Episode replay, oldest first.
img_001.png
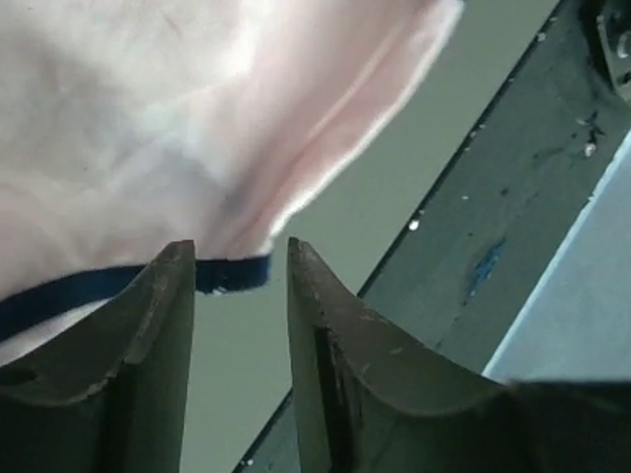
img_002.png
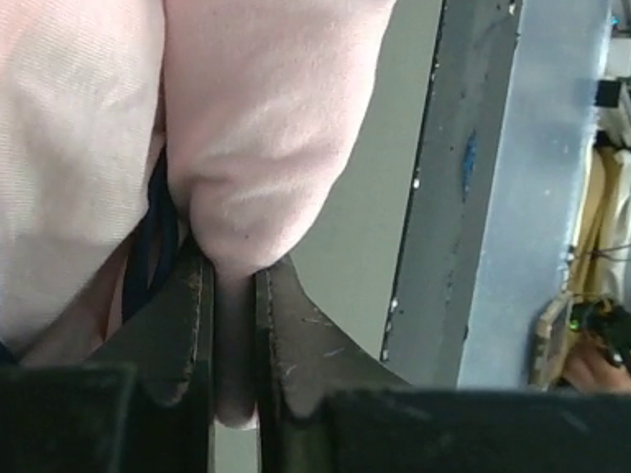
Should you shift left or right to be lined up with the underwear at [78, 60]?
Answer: left
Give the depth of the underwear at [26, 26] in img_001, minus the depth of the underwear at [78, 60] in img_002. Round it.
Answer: 0.03 m
